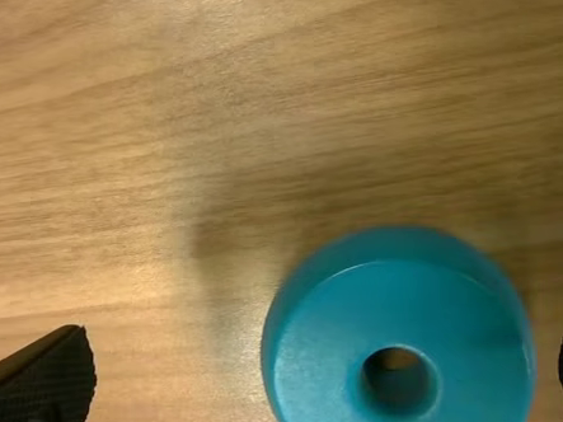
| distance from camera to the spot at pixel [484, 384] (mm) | 102 |
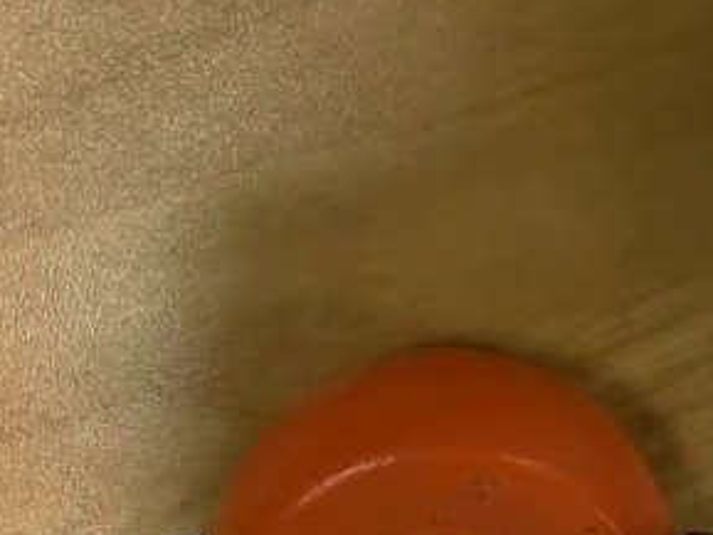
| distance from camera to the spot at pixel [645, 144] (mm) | 89 |
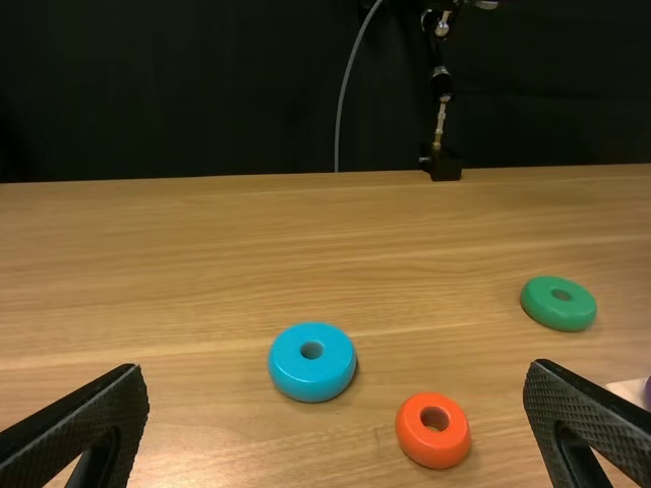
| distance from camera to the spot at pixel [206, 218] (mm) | 481 |
